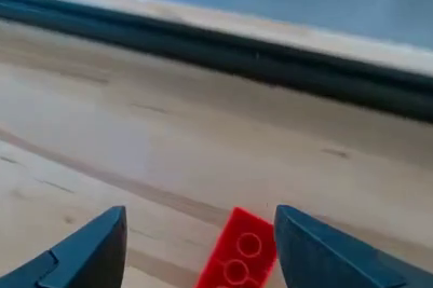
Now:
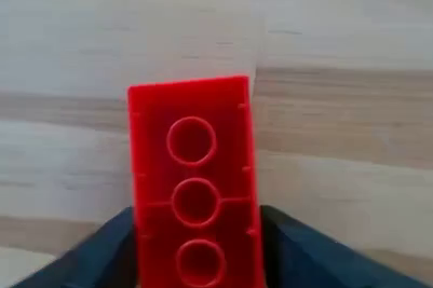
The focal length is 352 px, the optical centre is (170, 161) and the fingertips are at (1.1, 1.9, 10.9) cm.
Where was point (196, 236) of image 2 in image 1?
[227, 286]
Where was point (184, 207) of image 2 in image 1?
[232, 269]
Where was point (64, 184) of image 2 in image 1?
[172, 242]
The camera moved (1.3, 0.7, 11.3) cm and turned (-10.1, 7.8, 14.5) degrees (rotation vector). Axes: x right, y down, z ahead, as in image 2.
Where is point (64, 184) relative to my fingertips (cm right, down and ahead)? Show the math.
Match in image 1: (172, 242)
Lens distortion: small
With the camera's turn undone = (172, 242) rotated by (10.1, -7.8, -14.5) degrees = (137, 182)
Disparity in x = 137 - 64 = 73 px
Pixels from centre = 137 - 170 = -33 px
Depth = (focal length · move right - pixels from centre · move ahead) / disparity = (352 · 1.3 - (-33) · 11.3) / 73 = (457.6 - (-372.9)) / 73 = 830.5 / 73 = 11.4 cm
Right of the camera = (x - centre x) · depth / focal length = (64 - 170) · 11.4 / 352 = -3.4 cm
Down from the camera = (y - centre y) · depth / focal length = (184 - 161) · 11.4 / 352 = 0.7 cm
From the fingertips = (right, down, depth) - fingertips = (-3.4, 0.7, 11.4) - (1.1, 1.9, 10.9) = (-4.5, -1.2, 0.5) cm
Would closing now pinch that exact spot? maybe
